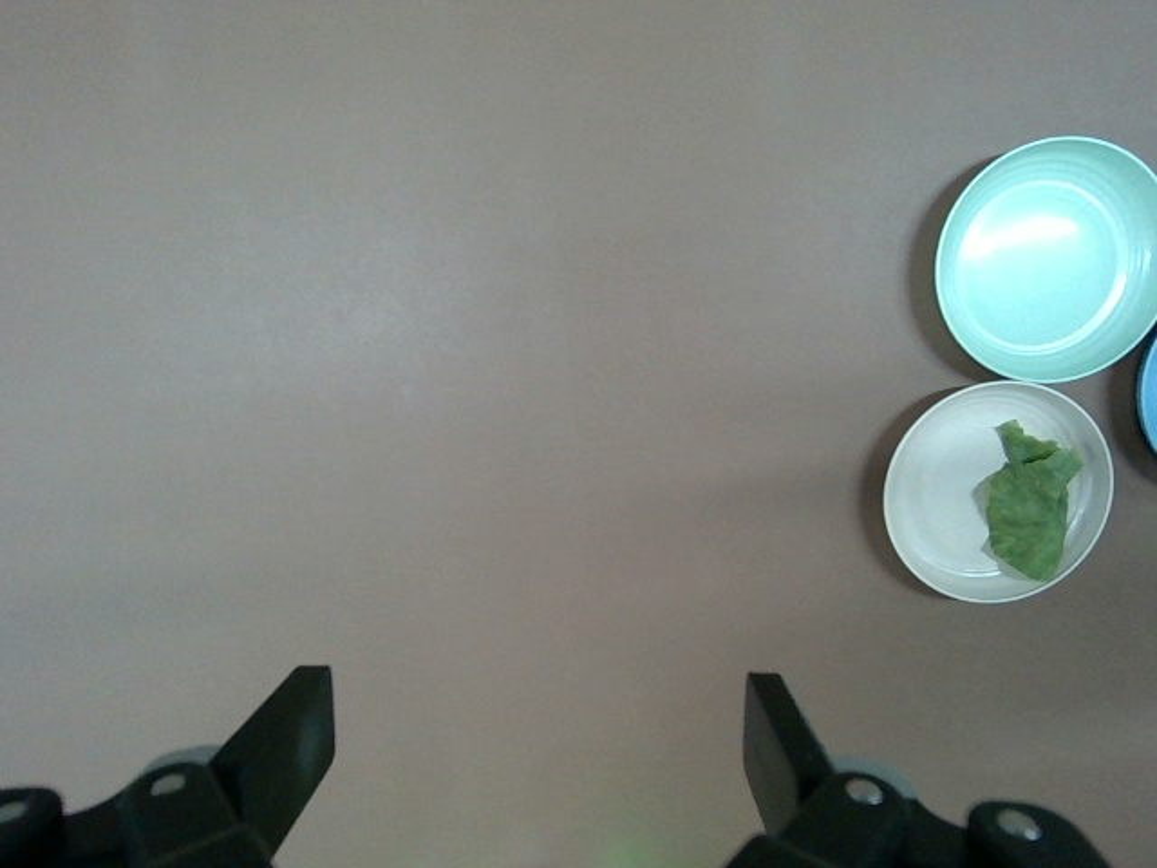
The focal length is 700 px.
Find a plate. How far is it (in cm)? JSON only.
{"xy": [1045, 272], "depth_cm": 59.5}
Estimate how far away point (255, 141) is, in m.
0.59
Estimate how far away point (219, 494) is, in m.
0.64
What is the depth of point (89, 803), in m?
0.69
